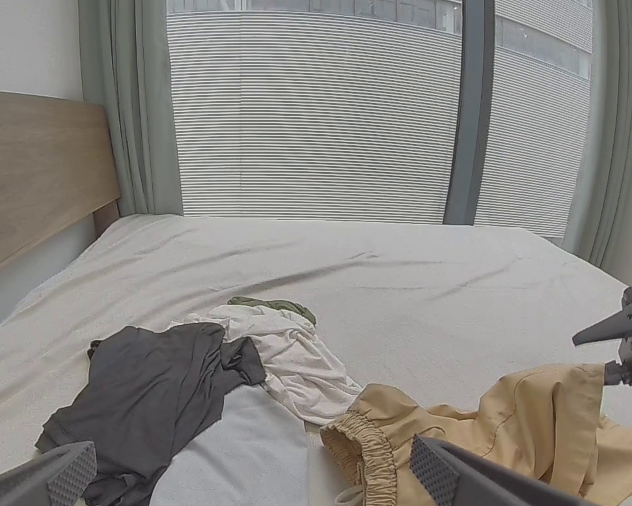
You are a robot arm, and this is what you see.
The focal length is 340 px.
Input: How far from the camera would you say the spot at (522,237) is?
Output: about 150.6 cm
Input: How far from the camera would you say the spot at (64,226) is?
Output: about 80.2 cm
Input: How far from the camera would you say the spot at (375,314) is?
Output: about 71.2 cm
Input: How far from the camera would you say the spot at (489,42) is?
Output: about 137.4 cm
